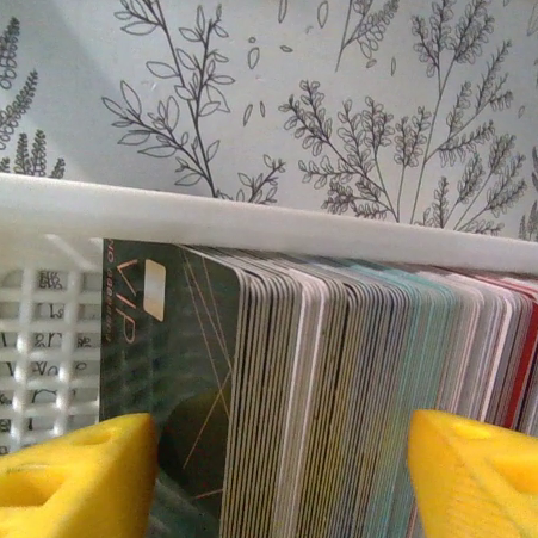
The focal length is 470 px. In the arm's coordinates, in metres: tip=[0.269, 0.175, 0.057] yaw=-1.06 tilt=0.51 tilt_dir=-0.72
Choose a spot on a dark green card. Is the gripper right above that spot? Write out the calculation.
Dark green card: pixel (173, 354)
Spot straight below the gripper: (283, 434)
Gap right in the picture ≈ -0.020 m
Gap up in the picture ≈ 0.020 m
Picture right, in the arm's axes = (cos(yaw), sin(yaw)) = (cos(-1.06), sin(-1.06)) = (0.489, -0.872)
Picture up, in the arm's axes = (-sin(yaw), cos(yaw)) = (0.872, 0.489)
Move = gap right × picture right + gap up × picture up = -0.020 × (0.489, -0.872) + 0.020 × (0.872, 0.489) = (0.008, 0.027) m
Target = tip + move = (0.269, 0.175) + (0.008, 0.027) = (0.277, 0.202) m
Distance to move = √(0.008² + 0.027²) = 0.028 m
Lined up (within 0.02 m)? 0.028 ≥ 0.02, so no
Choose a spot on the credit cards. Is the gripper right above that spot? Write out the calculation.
Credit cards: pixel (370, 376)
Spot straight below the gripper: (283, 434)
Gap right in the picture ≈ 0.012 m
Gap up in the picture ≈ 0.016 m
Picture right, in the arm's axes = (cos(yaw), sin(yaw)) = (cos(-1.06), sin(-1.06)) = (0.489, -0.872)
Picture up, in the arm's axes = (-sin(yaw), cos(yaw)) = (0.872, 0.489)
Move = gap right × picture right + gap up × picture up = 0.012 × (0.489, -0.872) + 0.016 × (0.872, 0.489) = (0.020, -0.003) m
Target = tip + move = (0.269, 0.175) + (0.020, -0.003) = (0.289, 0.172) m
Distance to move = √(0.020² + (-0.003)²) = 0.02022 m
Lined up (within 0.02 m)? 0.02022 ≥ 0.02, so no
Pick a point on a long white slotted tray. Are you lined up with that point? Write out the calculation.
Long white slotted tray: pixel (131, 204)
Spot straight below the gripper: (283, 434)
Gap right in the picture ≈ -0.024 m
Gap up in the picture ≈ 0.049 m
Picture right, in the arm's axes = (cos(yaw), sin(yaw)) = (cos(-1.06), sin(-1.06)) = (0.489, -0.872)
Picture up, in the arm's axes = (-sin(yaw), cos(yaw)) = (0.872, 0.489)
Move = gap right × picture right + gap up × picture up = -0.024 × (0.489, -0.872) + 0.049 × (0.872, 0.489) = (0.031, 0.045) m
Target = tip + move = (0.269, 0.175) + (0.031, 0.045) = (0.300, 0.220) m
Distance to move = √(0.031² + 0.045²) = 0.055 m
Lined up (within 0.02 m)? 0.055 ≥ 0.02, so no
